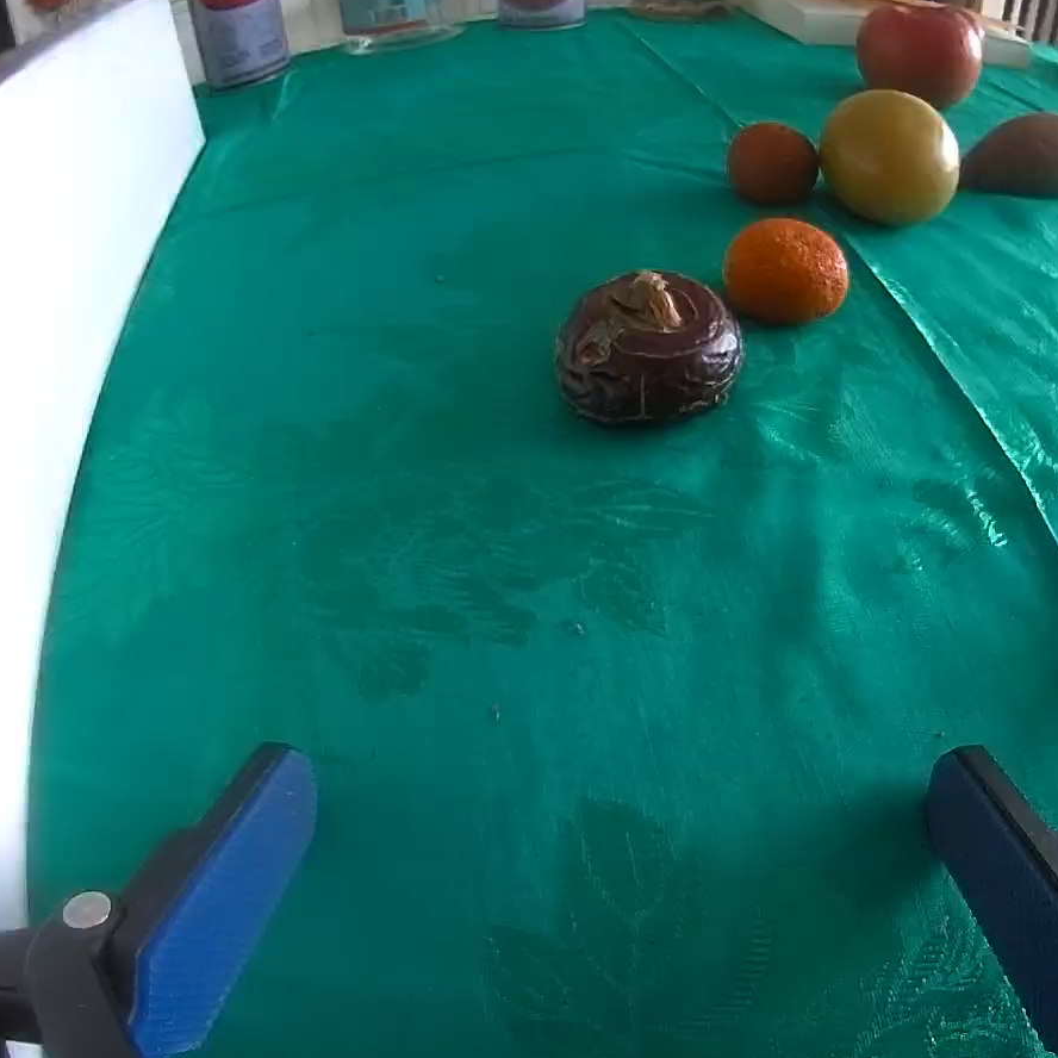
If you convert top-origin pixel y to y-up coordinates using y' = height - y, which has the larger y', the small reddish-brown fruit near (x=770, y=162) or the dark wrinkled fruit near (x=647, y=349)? The small reddish-brown fruit
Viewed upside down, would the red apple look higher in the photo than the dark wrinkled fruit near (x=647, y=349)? No
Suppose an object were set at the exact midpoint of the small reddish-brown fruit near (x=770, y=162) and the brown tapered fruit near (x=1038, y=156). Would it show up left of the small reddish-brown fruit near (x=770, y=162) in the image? No
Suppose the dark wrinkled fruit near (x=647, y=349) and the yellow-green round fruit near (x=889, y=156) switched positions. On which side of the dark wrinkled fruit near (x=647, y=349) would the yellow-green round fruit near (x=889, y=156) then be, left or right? Left
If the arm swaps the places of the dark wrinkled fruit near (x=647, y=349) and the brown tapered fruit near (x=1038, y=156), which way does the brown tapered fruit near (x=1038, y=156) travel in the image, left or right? Left
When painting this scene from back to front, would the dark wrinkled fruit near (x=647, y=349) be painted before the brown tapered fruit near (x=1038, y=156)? No
